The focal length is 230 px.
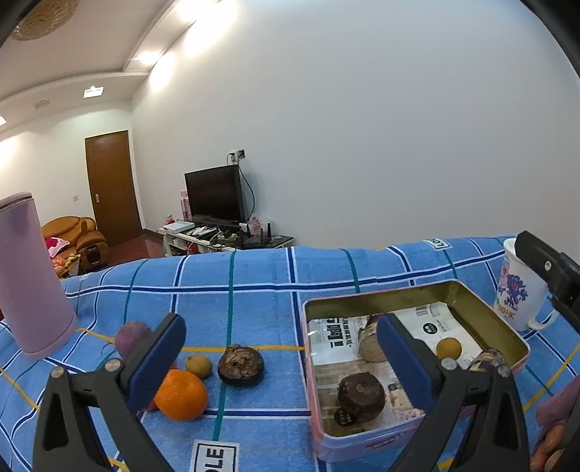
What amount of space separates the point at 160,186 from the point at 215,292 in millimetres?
3200

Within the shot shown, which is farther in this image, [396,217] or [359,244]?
[359,244]

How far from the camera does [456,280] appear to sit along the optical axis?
0.23m

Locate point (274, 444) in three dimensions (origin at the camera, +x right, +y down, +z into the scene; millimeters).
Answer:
(-9, 153, 118)

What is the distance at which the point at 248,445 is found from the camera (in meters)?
0.12

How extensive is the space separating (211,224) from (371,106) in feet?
5.18

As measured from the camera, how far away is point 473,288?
25.4cm

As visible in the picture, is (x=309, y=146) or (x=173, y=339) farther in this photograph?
(x=309, y=146)

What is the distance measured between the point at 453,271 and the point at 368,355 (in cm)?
19.2

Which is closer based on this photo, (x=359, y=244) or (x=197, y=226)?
(x=359, y=244)

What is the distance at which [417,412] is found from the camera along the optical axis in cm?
12.7

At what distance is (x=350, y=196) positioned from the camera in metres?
1.31

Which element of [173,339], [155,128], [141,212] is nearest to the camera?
[173,339]

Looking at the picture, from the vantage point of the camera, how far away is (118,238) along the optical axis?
135.30 inches

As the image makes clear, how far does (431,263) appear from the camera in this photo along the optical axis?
0.28 metres

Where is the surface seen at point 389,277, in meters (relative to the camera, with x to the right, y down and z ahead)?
(0.130, 0.052, 0.277)

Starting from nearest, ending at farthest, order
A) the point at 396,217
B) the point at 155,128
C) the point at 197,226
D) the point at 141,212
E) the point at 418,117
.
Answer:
the point at 418,117 → the point at 396,217 → the point at 197,226 → the point at 155,128 → the point at 141,212

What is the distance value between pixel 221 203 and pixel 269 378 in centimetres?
178.4

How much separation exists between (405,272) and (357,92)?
1.20 meters

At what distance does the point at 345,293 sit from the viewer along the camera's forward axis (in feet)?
0.89

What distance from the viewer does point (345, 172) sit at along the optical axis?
4.211 ft

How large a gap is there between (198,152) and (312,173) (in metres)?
1.32

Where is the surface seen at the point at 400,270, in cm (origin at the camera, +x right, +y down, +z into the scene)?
(14.7, 4.4, 28.0)
